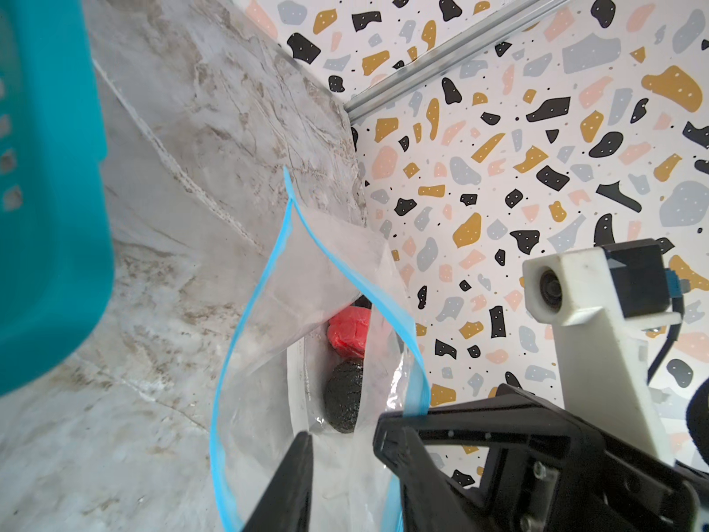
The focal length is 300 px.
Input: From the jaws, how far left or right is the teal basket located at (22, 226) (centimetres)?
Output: 10.0 cm to the left
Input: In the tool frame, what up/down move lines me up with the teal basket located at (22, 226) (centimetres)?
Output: 6.1 cm up
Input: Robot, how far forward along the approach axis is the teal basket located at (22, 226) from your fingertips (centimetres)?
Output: 2.8 cm
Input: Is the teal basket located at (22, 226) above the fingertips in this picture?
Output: yes
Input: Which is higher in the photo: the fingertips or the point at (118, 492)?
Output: the fingertips
